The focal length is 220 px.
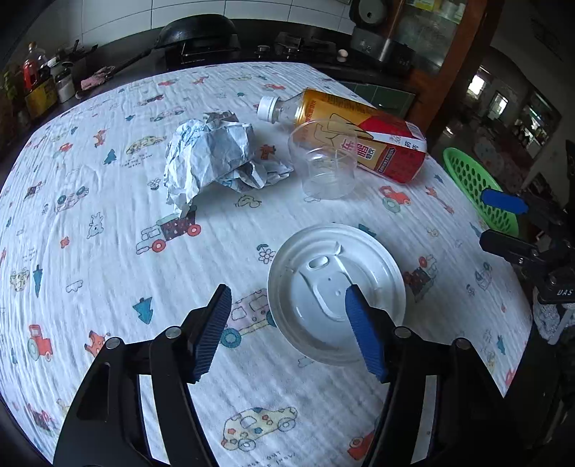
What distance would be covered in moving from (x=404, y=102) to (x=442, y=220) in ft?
3.170

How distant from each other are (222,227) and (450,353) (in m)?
0.160

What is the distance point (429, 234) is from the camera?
20.0 cm

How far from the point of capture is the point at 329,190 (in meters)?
0.181

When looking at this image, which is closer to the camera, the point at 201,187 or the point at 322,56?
the point at 201,187

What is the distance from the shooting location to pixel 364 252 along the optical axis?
159mm

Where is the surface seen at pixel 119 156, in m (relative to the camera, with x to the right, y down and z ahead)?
(-0.194, -0.087, 0.188)

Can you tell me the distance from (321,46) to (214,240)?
3.148 feet

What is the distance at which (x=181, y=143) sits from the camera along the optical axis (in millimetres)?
143

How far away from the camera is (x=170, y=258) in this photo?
141 millimetres

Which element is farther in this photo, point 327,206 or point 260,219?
point 327,206

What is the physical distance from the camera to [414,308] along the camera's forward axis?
151 millimetres

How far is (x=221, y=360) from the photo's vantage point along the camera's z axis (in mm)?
112

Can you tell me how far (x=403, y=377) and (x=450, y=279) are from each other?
173 mm

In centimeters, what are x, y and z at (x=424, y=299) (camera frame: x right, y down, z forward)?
(11.4, 5.7, 15.7)

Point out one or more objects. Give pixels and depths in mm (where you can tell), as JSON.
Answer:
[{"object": "red-and-gold drink bottle", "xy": [356, 140], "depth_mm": 193}, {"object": "clear plastic cup", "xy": [325, 162]}, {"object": "white plastic lid", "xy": [336, 284], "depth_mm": 152}, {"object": "green basket", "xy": [478, 187]}, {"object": "printed tablecloth", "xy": [108, 252], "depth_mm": 131}]

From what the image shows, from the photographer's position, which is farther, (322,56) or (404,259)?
(322,56)

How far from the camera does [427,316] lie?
14.9cm
